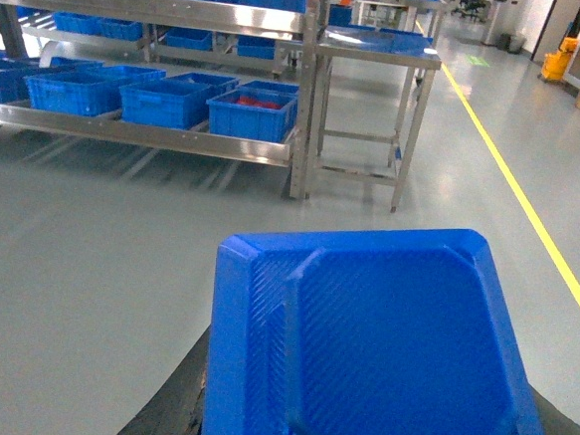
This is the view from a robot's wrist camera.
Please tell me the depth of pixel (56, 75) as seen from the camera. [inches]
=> 80.8 inches.
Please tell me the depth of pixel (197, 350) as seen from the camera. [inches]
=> 3.1 inches.
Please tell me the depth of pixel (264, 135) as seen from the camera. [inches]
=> 73.3 inches.
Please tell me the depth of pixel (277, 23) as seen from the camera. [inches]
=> 62.2 inches.
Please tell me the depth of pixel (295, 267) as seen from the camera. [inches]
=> 2.5 inches.
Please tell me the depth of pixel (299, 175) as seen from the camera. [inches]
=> 81.5 inches.
